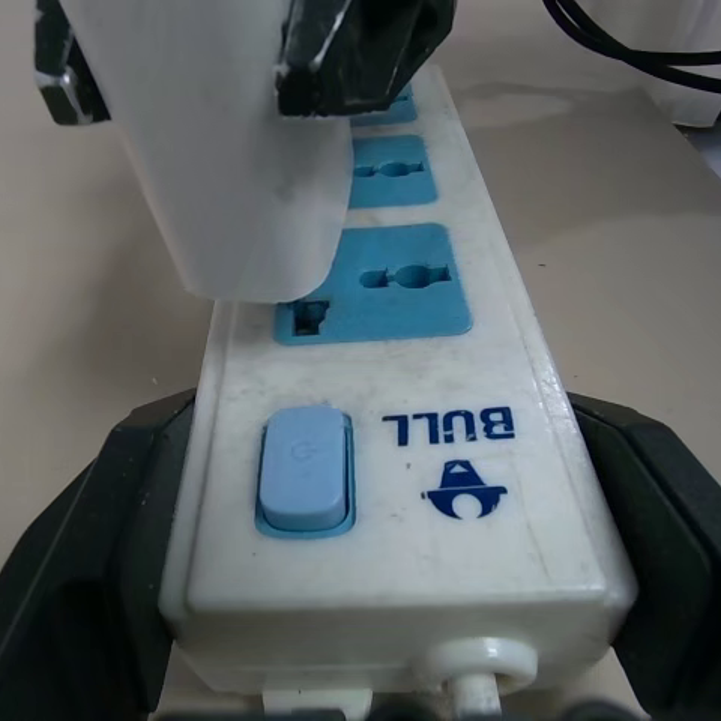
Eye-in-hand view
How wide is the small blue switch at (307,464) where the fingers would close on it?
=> 1.1 centimeters
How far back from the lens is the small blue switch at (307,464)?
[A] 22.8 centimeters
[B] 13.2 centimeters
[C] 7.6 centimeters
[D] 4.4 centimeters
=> C
